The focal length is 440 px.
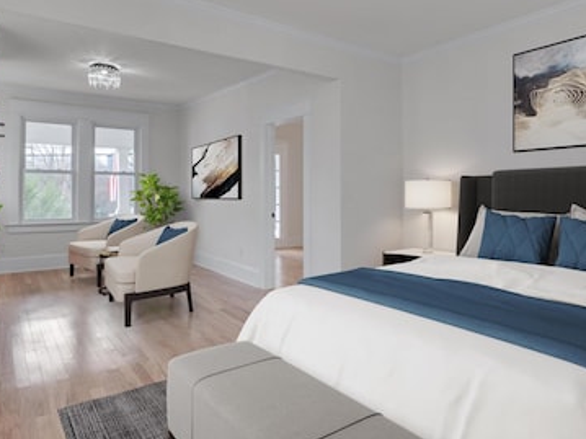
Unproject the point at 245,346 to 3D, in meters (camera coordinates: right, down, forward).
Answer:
(-0.22, 0.58, 2.10)

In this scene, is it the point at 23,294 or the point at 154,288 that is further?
the point at 23,294

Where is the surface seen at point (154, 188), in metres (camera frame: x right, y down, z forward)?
(-2.17, -0.51, 6.88)

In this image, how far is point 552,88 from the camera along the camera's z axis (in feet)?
11.1

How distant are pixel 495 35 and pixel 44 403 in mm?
4279

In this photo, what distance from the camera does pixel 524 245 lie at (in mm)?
2942

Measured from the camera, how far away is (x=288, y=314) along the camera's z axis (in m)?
2.21

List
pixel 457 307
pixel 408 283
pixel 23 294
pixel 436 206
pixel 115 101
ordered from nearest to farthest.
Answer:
pixel 457 307 < pixel 408 283 < pixel 436 206 < pixel 23 294 < pixel 115 101

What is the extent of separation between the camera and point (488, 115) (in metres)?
3.84

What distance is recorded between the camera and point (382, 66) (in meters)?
4.47

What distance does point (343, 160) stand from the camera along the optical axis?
4263mm

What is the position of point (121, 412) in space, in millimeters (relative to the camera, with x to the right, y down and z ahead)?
(-922, 1026, 2455)

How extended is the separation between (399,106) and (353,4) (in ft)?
5.14

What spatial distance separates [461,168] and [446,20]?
1.32 meters

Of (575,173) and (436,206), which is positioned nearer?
(575,173)

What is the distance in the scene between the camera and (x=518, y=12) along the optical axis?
3.42 m

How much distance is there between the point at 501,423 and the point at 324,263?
3.22 m

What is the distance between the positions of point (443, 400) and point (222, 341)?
228 centimetres

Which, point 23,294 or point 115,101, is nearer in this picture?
point 23,294

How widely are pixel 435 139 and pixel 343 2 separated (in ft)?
5.56

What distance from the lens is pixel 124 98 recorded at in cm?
680

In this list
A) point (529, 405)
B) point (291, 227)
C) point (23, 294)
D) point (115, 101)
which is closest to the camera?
point (529, 405)

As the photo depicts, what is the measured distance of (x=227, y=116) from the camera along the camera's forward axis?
6223mm
